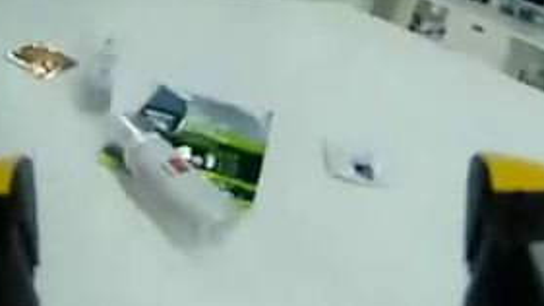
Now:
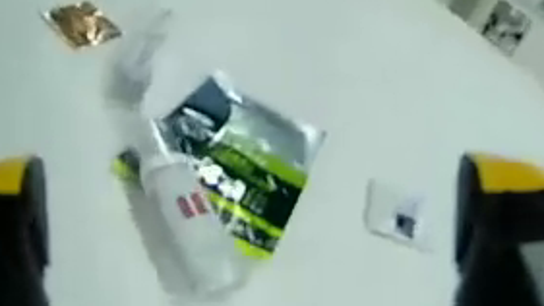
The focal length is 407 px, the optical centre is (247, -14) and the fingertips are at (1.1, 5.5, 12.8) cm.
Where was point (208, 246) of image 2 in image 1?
[200, 194]
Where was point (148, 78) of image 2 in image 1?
[110, 88]
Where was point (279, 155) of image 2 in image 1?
[237, 133]
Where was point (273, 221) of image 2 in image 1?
[246, 179]
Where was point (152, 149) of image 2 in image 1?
[129, 135]
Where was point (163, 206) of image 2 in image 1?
[151, 172]
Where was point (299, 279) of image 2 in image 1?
[281, 220]
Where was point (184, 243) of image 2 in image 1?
[177, 195]
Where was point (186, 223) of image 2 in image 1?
[176, 179]
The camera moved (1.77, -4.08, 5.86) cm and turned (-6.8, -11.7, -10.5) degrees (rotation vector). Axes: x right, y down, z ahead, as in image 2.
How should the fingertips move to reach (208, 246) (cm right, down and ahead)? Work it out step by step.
Match in image 1: (200, 194)
Lens distortion: too large to triangulate
Depth: about 17.8 cm
Right of the camera: about -2.0 cm
Down from the camera: about 13.5 cm
From the fingertips = (right, down, depth) - fingertips = (-2.0, 13.5, 17.8) - (1.1, 5.5, 12.8) = (-3.1, 8.0, 5.0) cm
Between the fingers? no
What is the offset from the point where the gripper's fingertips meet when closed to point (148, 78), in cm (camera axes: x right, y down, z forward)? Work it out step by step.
Match in image 1: (110, 88)
Lens distortion: small
Without the rotation = (110, 88) rotated by (6.8, 11.7, 10.5) degrees = (188, 17)
Parallax in y = 17 - 78 = -61 px
Pixels from centre = 17 - (-14) = 31 px
Depth = (focal length * move down - pixels from centre * move ahead) / parallax = (407 * (-4.08) - 31 * 5.86) / (-61) = (-1660.56 - 181.66) / (-61) = -1842.22 / (-61) = 30.2 cm
Right of the camera: about -7.7 cm
Down from the camera: about 7.1 cm
From the fingertips = (right, down, depth) - fingertips = (-7.7, 7.1, 30.2) - (1.1, 5.5, 12.8) = (-8.8, 1.6, 17.4) cm
Between the fingers? no
